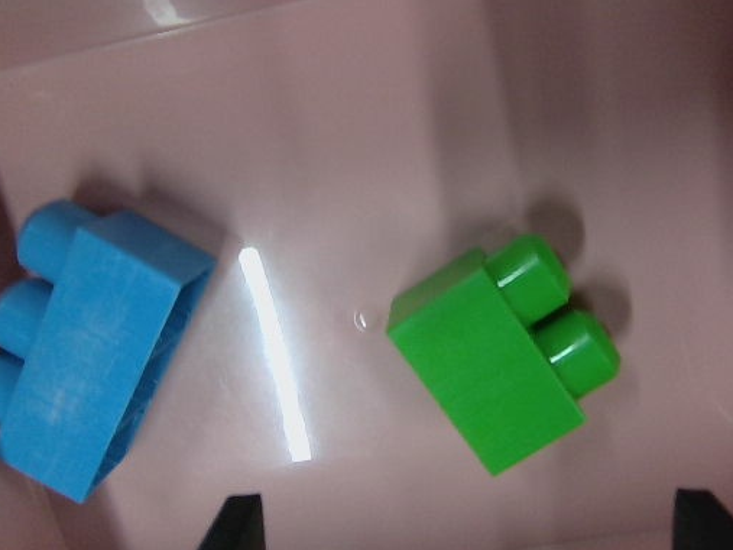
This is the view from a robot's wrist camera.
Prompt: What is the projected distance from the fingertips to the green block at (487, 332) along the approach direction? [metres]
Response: about 0.061 m

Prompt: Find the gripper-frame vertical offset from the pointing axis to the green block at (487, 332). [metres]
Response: up by 0.029 m

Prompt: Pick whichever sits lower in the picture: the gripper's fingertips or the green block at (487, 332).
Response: the gripper's fingertips

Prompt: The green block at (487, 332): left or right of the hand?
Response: right

